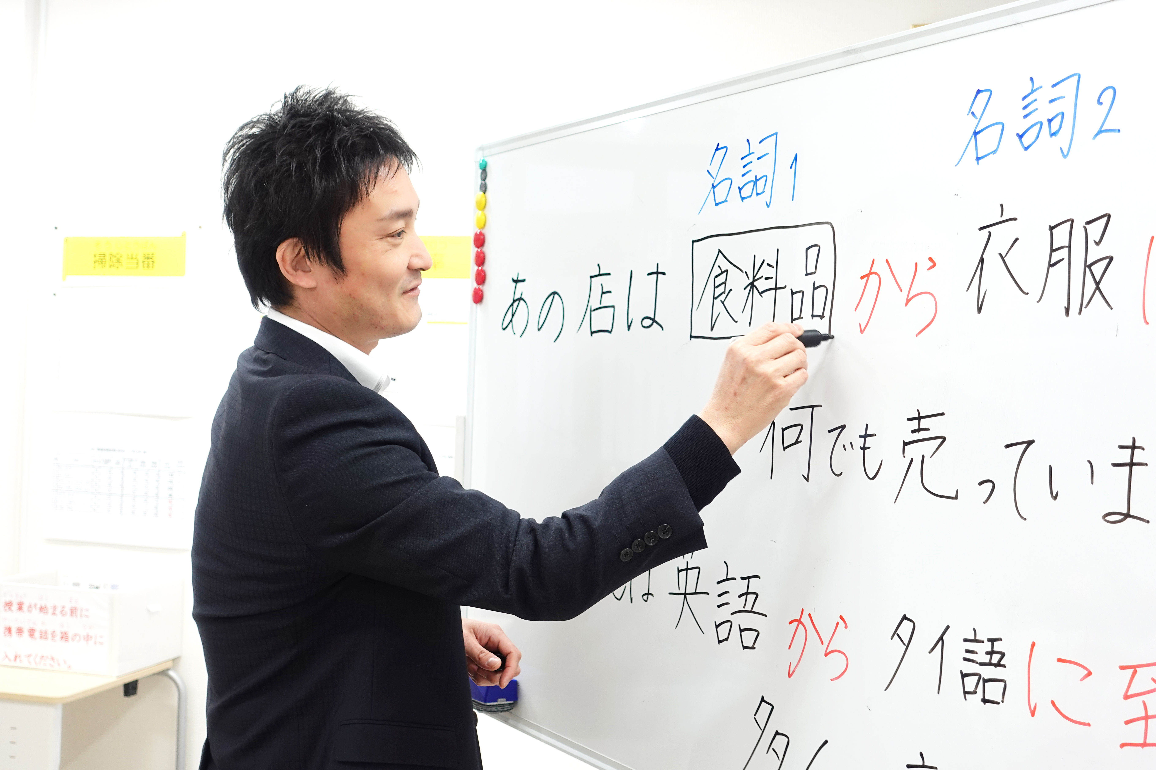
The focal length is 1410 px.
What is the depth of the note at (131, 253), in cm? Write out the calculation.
Edges: (63, 258), (184, 254)
True size: about 29.1 cm
Apparent size = sqrt((184 - 63)^2 + (258 - 254)^2) = 121 px
Distance from the camera = focal length * true size / apparent size = 1410 * 29.1 / 121 = 339.1 cm
